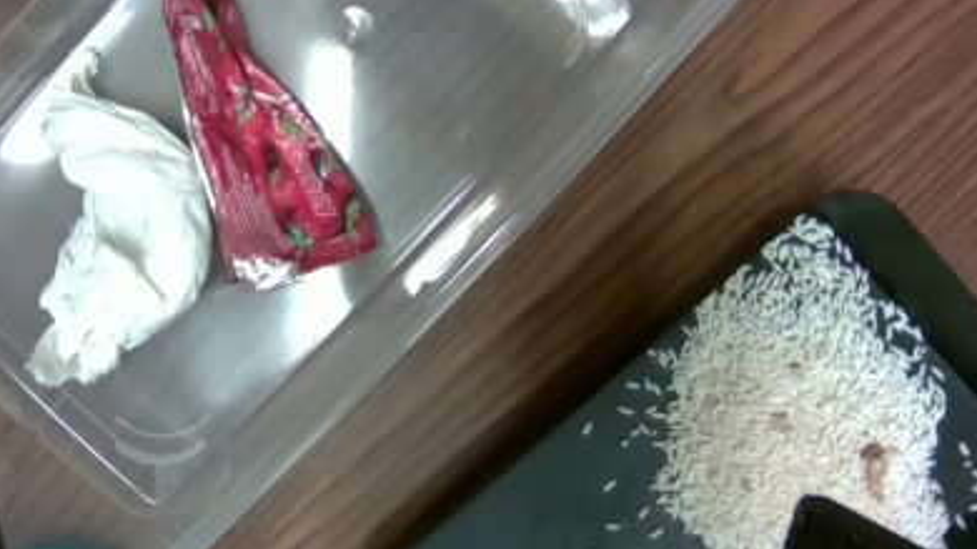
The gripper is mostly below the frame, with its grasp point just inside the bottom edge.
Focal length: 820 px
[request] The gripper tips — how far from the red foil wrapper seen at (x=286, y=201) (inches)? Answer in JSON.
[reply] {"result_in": 9.0}
